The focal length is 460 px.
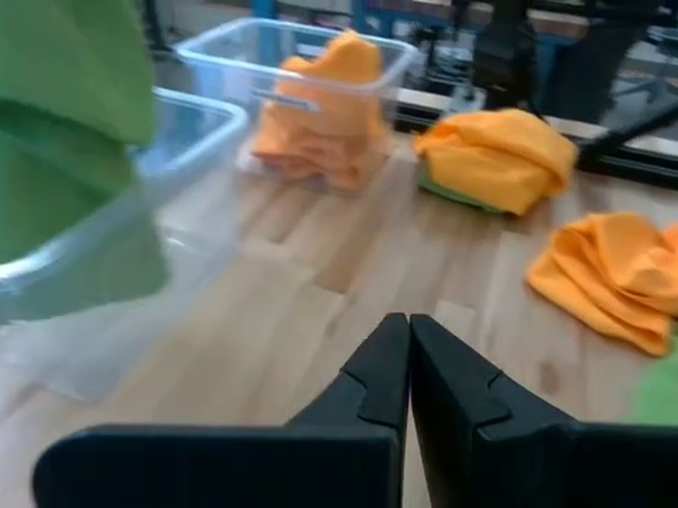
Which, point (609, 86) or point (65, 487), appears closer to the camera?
point (65, 487)

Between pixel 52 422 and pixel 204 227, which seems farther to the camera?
pixel 204 227

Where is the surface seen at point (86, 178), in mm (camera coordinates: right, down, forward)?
(-161, -48, 302)

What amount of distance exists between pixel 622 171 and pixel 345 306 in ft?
1.59

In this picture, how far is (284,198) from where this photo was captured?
0.58 metres

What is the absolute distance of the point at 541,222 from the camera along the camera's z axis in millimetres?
551

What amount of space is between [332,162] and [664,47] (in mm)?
3511

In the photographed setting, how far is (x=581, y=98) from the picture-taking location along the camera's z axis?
1.83 meters

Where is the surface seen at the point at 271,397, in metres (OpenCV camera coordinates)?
(-0.052, 0.113, 0.362)

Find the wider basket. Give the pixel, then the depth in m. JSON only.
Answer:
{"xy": [86, 275], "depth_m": 0.303}

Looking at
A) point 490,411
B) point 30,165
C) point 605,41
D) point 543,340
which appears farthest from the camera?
point 605,41

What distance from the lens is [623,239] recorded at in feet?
1.55

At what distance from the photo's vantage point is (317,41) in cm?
63.9

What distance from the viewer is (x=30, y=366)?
38.1cm

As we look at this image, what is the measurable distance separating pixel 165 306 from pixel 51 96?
191mm

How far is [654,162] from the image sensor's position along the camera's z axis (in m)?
0.65

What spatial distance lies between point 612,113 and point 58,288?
345.7 centimetres

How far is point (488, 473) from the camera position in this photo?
0.05m
